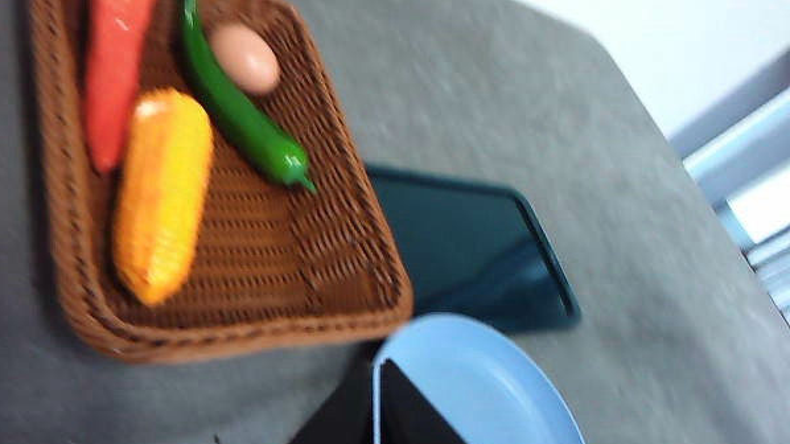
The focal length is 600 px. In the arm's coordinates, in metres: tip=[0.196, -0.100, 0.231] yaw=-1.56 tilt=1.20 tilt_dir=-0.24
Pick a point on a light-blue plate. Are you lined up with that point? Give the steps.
Light-blue plate: at (511, 415)
Where the gripper would land if it went straight down: below the picture
Gap right in the picture ≈ 0.250 m
Gap up in the picture ≈ 0.153 m
Picture right, in the arm's axes = (cos(yaw), sin(yaw)) = (cos(-1.56), sin(-1.56)) = (0.011, -1.000)
Picture up, in the arm's axes = (-sin(yaw), cos(yaw)) = (1.000, 0.011)
Move = gap right × picture right + gap up × picture up = 0.250 × (0.011, -1.000) + 0.153 × (1.000, 0.011) = (0.156, -0.248) m
Goal = tip + move = (0.196, -0.100) + (0.156, -0.248) = (0.352, -0.348) m
Distance to move = √(0.156² + (-0.248)²) = 0.293 m
Lined up (within 0.02 m)? 0.293 ≥ 0.02, so no
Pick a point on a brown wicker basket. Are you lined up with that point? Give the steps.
Brown wicker basket: at (342, 279)
Where the gripper would land if it went straight down: below the picture
Gap right in the picture ≈ 0.080 m
Gap up in the picture ≈ 0.185 m
Picture right, in the arm's axes = (cos(yaw), sin(yaw)) = (cos(-1.56), sin(-1.56)) = (0.011, -1.000)
Picture up, in the arm's axes = (-sin(yaw), cos(yaw)) = (1.000, 0.011)
Move = gap right × picture right + gap up × picture up = 0.080 × (0.011, -1.000) + 0.185 × (1.000, 0.011) = (0.186, -0.078) m
Goal = tip + move = (0.196, -0.100) + (0.186, -0.078) = (0.382, -0.178) m
Distance to move = √(0.186² + (-0.078)²) = 0.202 m
Lined up (within 0.02 m)? 0.202 ≥ 0.02, so no
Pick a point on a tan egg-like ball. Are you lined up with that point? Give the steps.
Tan egg-like ball: at (247, 57)
Where the gripper would land if it went straight down: below the picture
Gap right in the picture ≈ -0.019 m
Gap up in the picture ≈ 0.331 m
Picture right, in the arm's axes = (cos(yaw), sin(yaw)) = (cos(-1.56), sin(-1.56)) = (0.011, -1.000)
Picture up, in the arm's axes = (-sin(yaw), cos(yaw)) = (1.000, 0.011)
Move = gap right × picture right + gap up × picture up = -0.019 × (0.011, -1.000) + 0.331 × (1.000, 0.011) = (0.331, 0.023) m
Goal = tip + move = (0.196, -0.100) + (0.331, 0.023) = (0.527, -0.077) m
Distance to move = √(0.331² + 0.023²) = 0.332 m
Lined up (within 0.02 m)? 0.332 ≥ 0.02, so no
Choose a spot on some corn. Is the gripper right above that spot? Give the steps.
Corn: at (163, 194)
Where the gripper would land if it went straight down: below the picture
Gap right in the picture ≈ -0.042 m
Gap up in the picture ≈ 0.169 m
Picture right, in the arm's axes = (cos(yaw), sin(yaw)) = (cos(-1.56), sin(-1.56)) = (0.011, -1.000)
Picture up, in the arm's axes = (-sin(yaw), cos(yaw)) = (1.000, 0.011)
Move = gap right × picture right + gap up × picture up = -0.042 × (0.011, -1.000) + 0.169 × (1.000, 0.011) = (0.169, 0.044) m
Goal = tip + move = (0.196, -0.100) + (0.169, 0.044) = (0.365, -0.056) m
Distance to move = √(0.169² + 0.044²) = 0.175 m
Lined up (within 0.02 m)? 0.175 ≥ 0.02, so no
